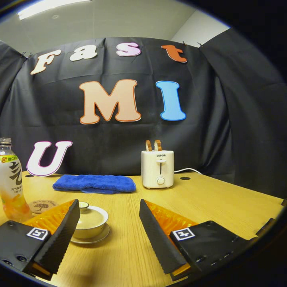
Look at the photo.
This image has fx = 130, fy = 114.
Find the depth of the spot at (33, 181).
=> 42.6 centimetres
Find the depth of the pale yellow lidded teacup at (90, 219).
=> 15.4 centimetres
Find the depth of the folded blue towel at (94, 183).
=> 43.7 centimetres
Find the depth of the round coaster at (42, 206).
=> 22.0 centimetres
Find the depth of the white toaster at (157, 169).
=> 49.5 centimetres
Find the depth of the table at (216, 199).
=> 33.6 centimetres
